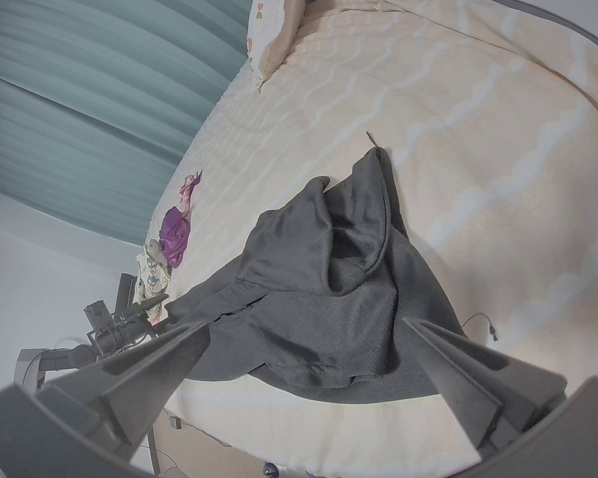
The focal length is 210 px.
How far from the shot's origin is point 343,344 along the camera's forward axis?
14.8cm

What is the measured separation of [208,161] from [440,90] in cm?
67.9

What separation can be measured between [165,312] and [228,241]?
0.437 metres

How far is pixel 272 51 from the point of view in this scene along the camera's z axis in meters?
0.408

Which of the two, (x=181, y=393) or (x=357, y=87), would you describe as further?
(x=181, y=393)

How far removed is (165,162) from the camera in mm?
1623

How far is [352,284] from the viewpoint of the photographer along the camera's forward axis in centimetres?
14.6

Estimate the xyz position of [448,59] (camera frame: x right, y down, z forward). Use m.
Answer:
(0.153, -0.176, 0.135)

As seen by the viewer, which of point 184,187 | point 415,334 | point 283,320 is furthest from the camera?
point 184,187

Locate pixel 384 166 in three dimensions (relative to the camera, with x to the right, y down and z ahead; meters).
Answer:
(0.076, -0.063, 0.170)

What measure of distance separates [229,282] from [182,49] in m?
1.590

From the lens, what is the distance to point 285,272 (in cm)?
18.6

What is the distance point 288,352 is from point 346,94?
0.307m

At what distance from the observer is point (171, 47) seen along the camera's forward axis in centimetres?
89.1

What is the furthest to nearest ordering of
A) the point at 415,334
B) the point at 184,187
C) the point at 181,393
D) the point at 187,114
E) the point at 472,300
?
the point at 187,114
the point at 184,187
the point at 181,393
the point at 472,300
the point at 415,334

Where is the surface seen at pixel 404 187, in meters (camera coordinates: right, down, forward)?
(0.087, -0.041, 0.156)

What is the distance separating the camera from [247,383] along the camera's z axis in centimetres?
23.1

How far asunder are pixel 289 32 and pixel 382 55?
36.7 centimetres

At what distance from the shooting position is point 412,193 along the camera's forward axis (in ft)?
0.493

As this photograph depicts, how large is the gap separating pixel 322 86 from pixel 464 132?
247 millimetres

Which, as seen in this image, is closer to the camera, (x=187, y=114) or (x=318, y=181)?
(x=318, y=181)

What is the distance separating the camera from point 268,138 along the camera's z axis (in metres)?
0.358

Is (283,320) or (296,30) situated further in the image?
(296,30)
